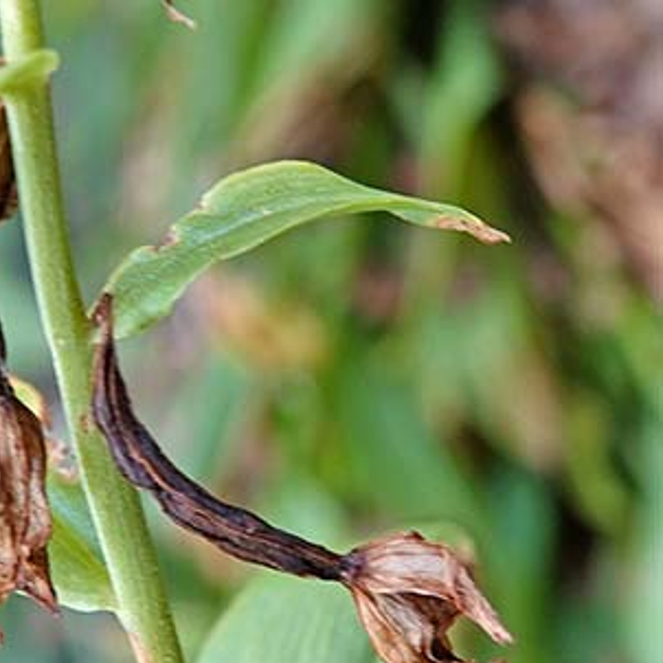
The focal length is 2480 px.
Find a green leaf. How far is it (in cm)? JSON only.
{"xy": [255, 225], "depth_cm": 20.1}
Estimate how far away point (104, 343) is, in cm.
19.2
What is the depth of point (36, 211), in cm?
19.1
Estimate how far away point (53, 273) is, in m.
0.192
